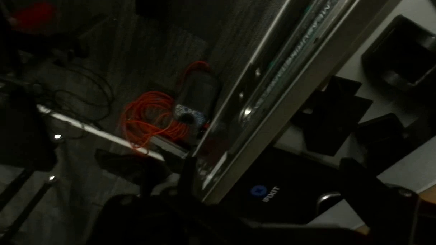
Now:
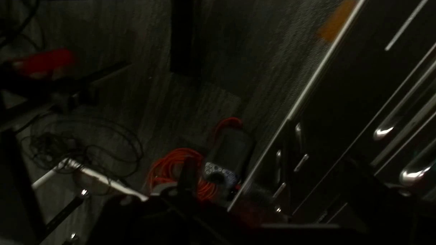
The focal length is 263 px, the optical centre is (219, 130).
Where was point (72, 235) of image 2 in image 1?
[51, 177]
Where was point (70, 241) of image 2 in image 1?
[50, 183]
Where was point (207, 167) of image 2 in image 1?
[177, 109]
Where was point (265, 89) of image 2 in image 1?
[230, 33]
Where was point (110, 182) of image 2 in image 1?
[83, 126]
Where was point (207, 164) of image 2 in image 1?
[177, 106]
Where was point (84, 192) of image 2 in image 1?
[57, 136]
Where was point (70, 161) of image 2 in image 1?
[39, 106]
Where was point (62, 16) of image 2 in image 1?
out of view
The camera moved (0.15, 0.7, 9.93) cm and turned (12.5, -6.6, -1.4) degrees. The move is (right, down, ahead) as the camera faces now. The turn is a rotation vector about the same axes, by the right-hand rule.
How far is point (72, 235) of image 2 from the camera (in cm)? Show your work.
Match in image 1: (51, 177)
Lens distortion: small
Corrected for the turn = (51, 177) rotated by (-12.5, 6.6, 1.4) degrees = (81, 230)
Parallax in x = 81 − 72 = 9 px, too small to triangulate
Depth ≈ 178.1 cm
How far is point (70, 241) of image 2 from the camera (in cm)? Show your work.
Match in image 1: (50, 183)
Lens distortion: small
Corrected for the turn = (50, 183) rotated by (-12.5, 6.6, 1.4) degrees = (79, 237)
Parallax in x = 79 − 70 = 9 px, too small to triangulate
Depth ≈ 178.6 cm
